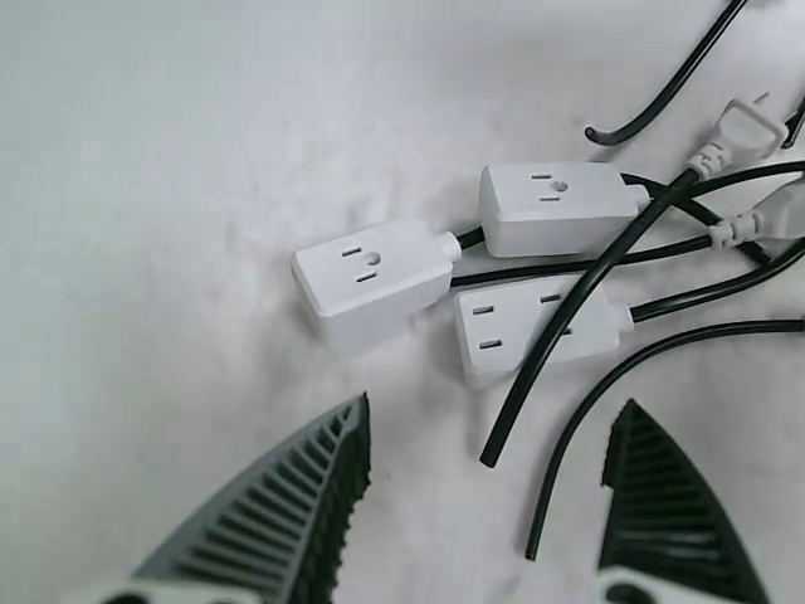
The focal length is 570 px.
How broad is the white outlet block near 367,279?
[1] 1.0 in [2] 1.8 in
[2]

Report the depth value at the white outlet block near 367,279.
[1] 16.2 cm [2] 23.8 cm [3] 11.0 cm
[1]

